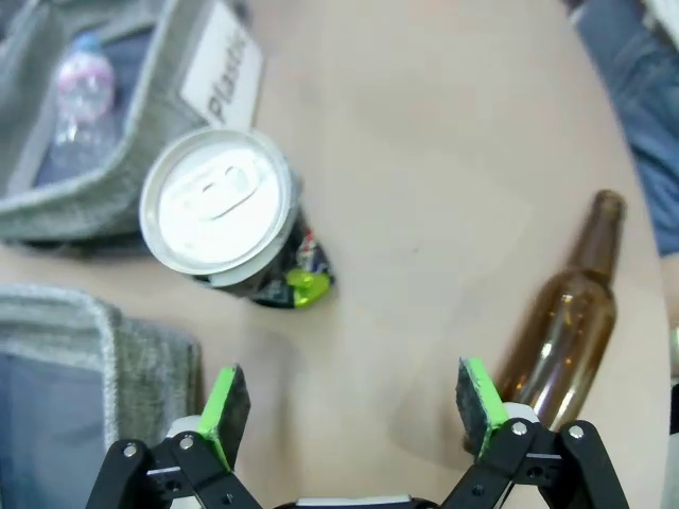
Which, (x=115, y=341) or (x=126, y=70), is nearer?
(x=115, y=341)

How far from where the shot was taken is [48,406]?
209mm

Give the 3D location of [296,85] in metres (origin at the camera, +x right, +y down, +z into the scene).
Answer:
(-0.037, -0.147, 0.299)

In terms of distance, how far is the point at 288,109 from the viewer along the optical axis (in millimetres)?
290

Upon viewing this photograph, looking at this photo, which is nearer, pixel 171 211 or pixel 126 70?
pixel 171 211

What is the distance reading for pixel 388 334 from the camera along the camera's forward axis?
230 millimetres

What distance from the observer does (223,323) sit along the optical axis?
23.6cm

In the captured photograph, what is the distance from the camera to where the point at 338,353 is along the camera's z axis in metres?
0.228

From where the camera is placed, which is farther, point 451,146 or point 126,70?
point 126,70

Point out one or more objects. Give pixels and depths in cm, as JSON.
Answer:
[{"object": "can", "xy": [218, 218], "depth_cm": 12.2}]

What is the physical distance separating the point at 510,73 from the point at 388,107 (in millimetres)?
126

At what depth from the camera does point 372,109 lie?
0.940ft

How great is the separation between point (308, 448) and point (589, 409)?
18.3 centimetres

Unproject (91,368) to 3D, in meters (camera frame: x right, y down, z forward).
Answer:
(-0.167, 0.072, 0.216)

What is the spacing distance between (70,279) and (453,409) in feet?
0.951

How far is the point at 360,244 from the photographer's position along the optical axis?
250mm

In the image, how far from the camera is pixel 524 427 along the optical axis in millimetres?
88

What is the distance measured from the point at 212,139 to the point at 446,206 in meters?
0.174
